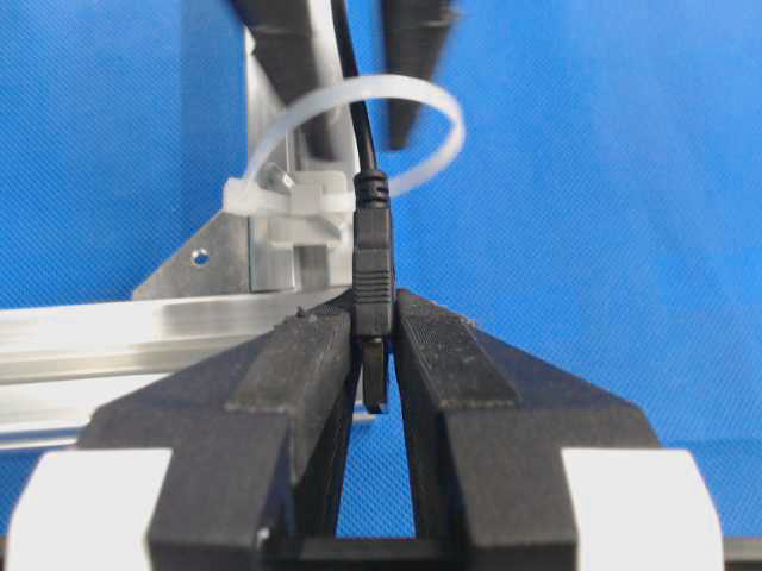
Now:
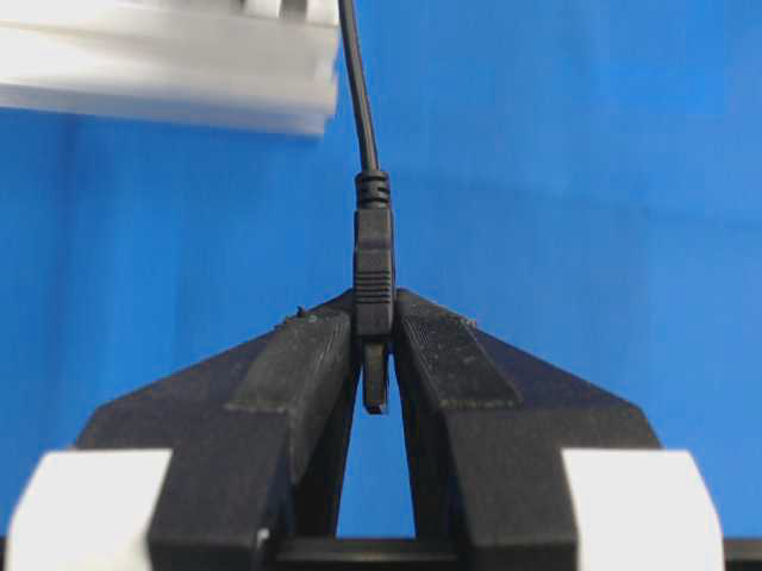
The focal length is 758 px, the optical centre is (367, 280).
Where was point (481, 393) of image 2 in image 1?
on the gripper
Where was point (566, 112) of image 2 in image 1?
[670, 300]
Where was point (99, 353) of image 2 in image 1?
out of view
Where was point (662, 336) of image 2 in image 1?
out of view
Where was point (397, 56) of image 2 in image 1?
[443, 277]
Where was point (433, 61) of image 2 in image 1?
[489, 273]
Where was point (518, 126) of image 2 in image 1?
[613, 331]
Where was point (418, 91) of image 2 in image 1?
[477, 313]
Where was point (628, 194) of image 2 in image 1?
out of view
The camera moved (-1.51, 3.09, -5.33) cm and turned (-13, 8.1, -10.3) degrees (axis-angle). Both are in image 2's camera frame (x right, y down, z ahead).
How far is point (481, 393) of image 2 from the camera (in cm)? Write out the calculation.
Same point in image 1: it moves with the camera, so can't triangulate
Depth by eye: about 8.5 cm
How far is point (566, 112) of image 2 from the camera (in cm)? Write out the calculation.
Same point in image 1: (670, 300)
Lens distortion: small
Corrected for the turn = (670, 300) rotated by (13, -8.1, 10.3) degrees = (562, 173)
Disparity in y = 173 - 112 = 61 px
Pixels from centre = 173 - 280 = -107 px
Depth = (focal length * move down - pixels from centre * move ahead) / disparity = (758 * 3.09 - (-107) * (-5.33)) / 61 = (2342.22 - 570.31) / 61 = 1771.91 / 61 = 29.0 cm
